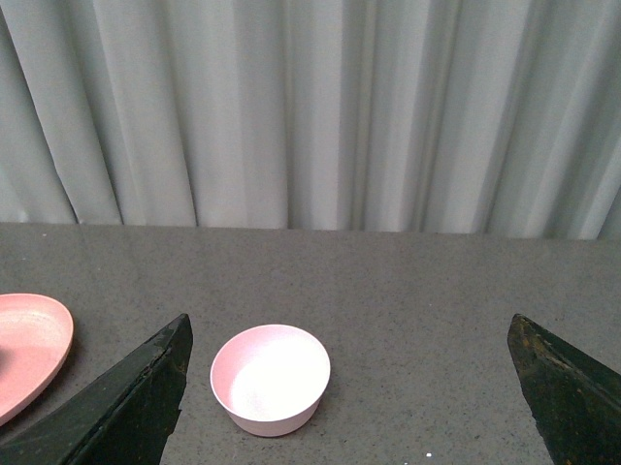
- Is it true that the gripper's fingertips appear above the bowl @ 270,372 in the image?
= yep
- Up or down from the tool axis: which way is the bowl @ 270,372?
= down
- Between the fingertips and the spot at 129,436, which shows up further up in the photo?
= the fingertips
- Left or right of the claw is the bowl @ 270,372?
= left
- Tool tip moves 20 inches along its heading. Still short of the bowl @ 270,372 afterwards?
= nope
